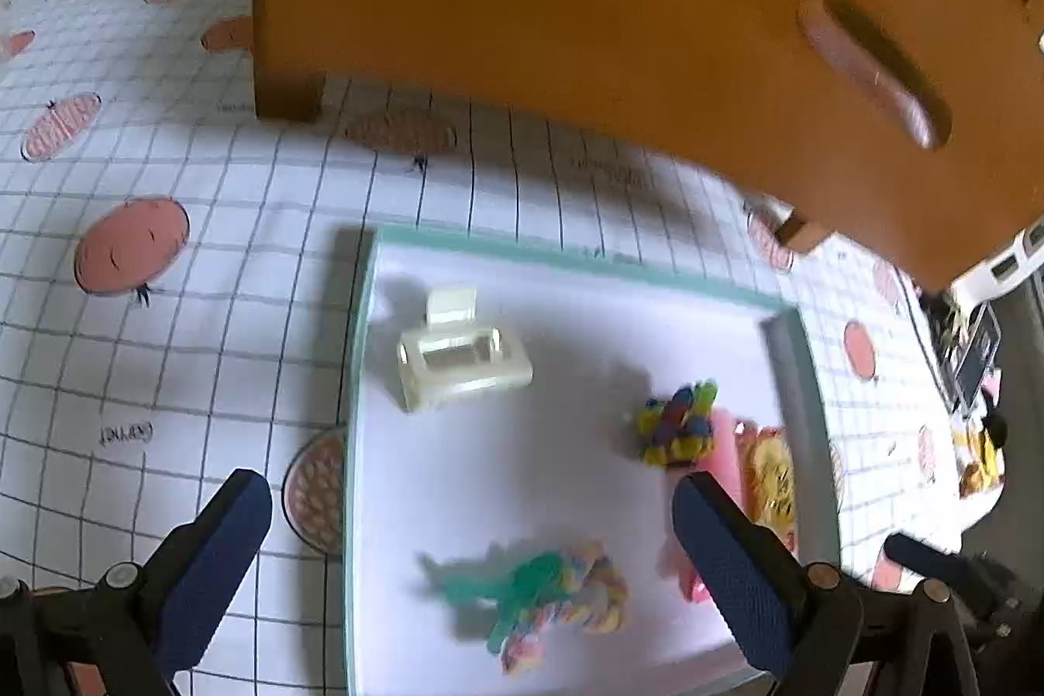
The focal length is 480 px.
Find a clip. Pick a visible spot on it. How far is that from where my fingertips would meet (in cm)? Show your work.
Where the fingertips would meet: pixel (467, 462), depth ≈ 13.1 cm
Clip: pixel (464, 356), depth ≈ 20.0 cm
Ahead = object depth - fingertip depth = 20.0 - 13.1 = 6.9 cm
Right of the fingertips ≈ -0.1 cm
Down from the fingertips ≈ -2.7 cm
Total distance = √(ahead² + right² + down²) = √(6.9² + (-0.1)² + (-2.7)²) = 7.4 cm
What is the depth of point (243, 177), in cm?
23.6
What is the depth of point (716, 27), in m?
0.094
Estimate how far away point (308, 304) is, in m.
0.219
